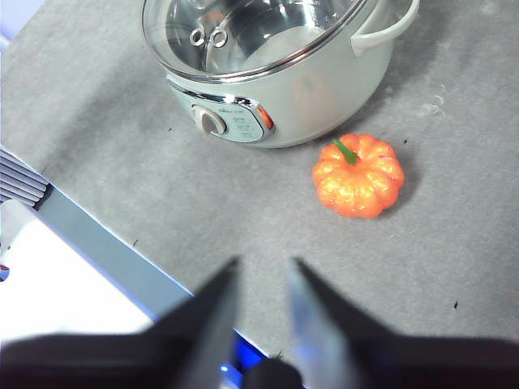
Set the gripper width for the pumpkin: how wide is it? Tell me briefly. About 8.2 cm, judging by the image.
